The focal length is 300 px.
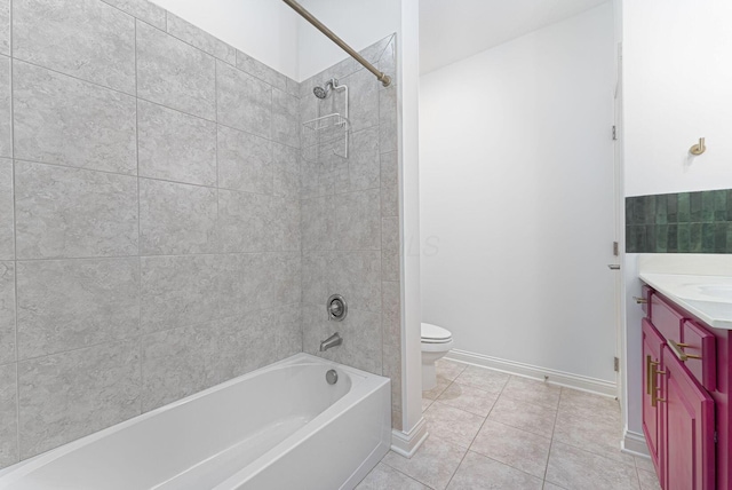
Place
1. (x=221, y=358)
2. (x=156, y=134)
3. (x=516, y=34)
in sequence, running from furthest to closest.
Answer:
(x=516, y=34)
(x=221, y=358)
(x=156, y=134)

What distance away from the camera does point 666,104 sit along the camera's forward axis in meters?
1.33

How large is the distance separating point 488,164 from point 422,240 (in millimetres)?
844

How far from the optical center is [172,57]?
51.5 inches

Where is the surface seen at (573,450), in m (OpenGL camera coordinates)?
(1.02, -1.01, -1.47)

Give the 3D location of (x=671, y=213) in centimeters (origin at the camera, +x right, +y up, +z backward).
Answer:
(136, 14, -133)

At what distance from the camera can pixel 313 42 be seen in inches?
71.8

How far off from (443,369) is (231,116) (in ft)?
7.71

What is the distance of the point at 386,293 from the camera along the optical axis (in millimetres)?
1550

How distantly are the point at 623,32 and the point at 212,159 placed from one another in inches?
80.6

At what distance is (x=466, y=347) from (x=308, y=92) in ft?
7.57

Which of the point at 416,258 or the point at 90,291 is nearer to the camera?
the point at 90,291

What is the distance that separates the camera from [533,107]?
2.19m

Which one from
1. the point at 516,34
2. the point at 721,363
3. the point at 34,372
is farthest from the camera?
the point at 516,34

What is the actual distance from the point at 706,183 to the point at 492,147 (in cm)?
129

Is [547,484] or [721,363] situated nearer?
[721,363]

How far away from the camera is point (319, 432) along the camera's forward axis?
1.12 meters

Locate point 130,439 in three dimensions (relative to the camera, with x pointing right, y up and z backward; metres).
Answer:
(-0.91, -0.75, -1.16)

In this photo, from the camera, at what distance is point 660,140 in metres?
1.35

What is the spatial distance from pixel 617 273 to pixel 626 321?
61cm

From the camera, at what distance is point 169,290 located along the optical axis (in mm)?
1309

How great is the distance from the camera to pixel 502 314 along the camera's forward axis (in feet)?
7.73

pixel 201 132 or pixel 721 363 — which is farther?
pixel 201 132
